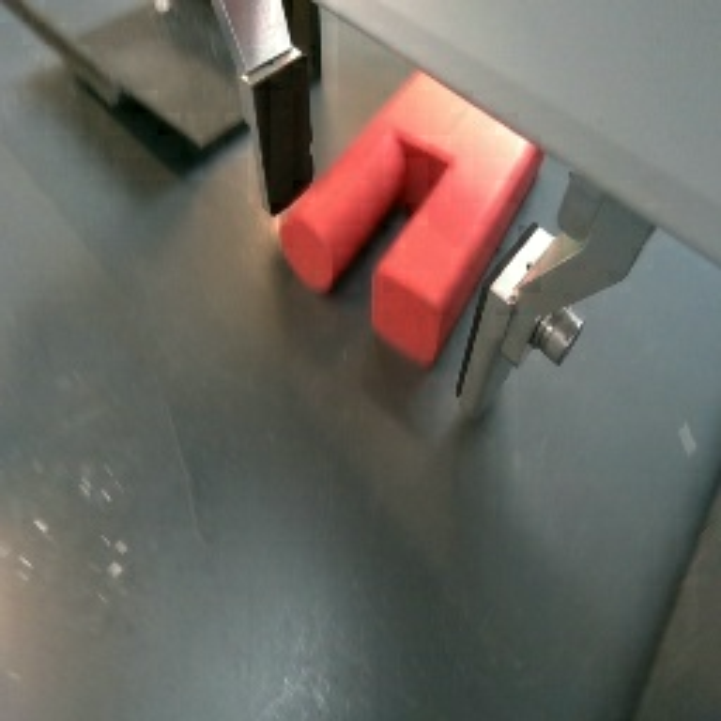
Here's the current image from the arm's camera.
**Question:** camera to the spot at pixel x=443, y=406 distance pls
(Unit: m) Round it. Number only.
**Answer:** 0.14

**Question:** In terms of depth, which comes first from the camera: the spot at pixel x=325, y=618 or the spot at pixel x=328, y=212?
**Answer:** spot at pixel x=325, y=618

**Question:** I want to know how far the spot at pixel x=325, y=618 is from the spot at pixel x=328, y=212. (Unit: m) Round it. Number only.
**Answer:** 0.09

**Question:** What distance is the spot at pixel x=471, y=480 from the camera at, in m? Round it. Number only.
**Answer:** 0.13

